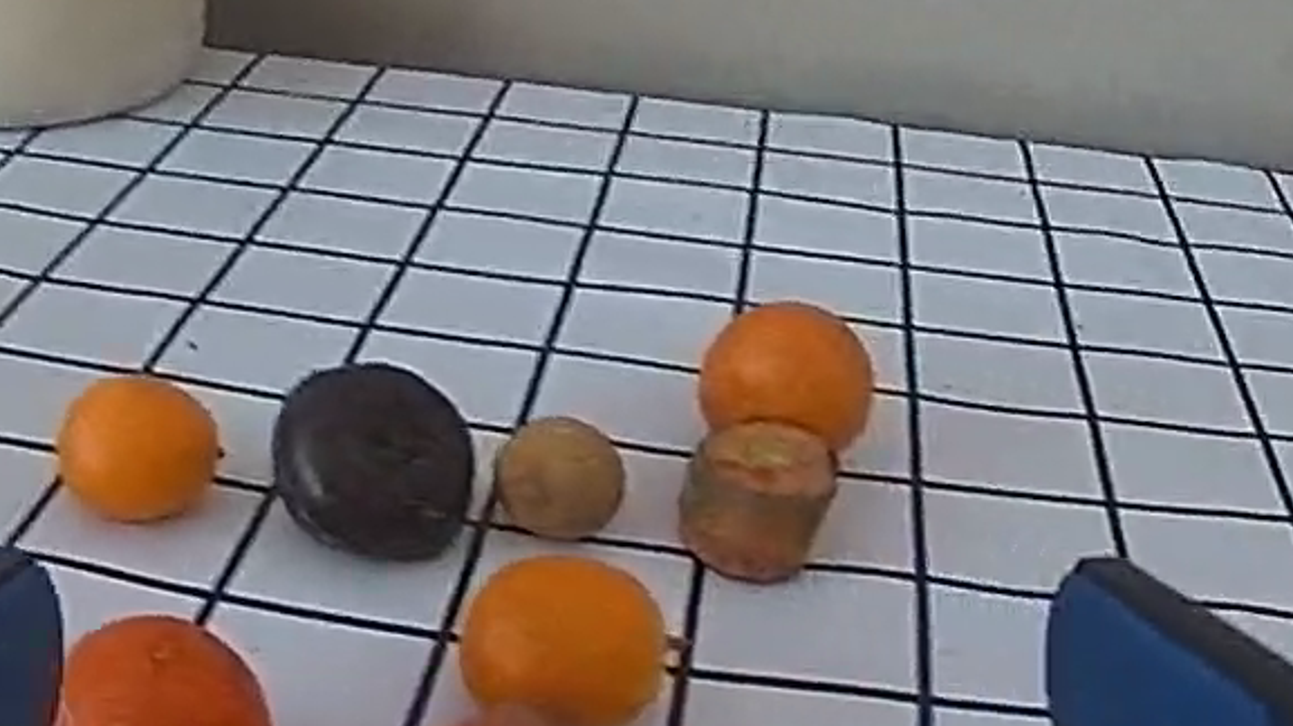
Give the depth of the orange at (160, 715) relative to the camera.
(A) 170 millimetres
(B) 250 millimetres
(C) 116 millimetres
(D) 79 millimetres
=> (B)
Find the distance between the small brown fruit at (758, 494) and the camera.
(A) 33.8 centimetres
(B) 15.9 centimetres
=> (A)
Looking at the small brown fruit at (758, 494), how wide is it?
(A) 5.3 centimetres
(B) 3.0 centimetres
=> (B)
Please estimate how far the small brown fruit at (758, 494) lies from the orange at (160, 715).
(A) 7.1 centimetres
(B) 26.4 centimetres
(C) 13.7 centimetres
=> (C)
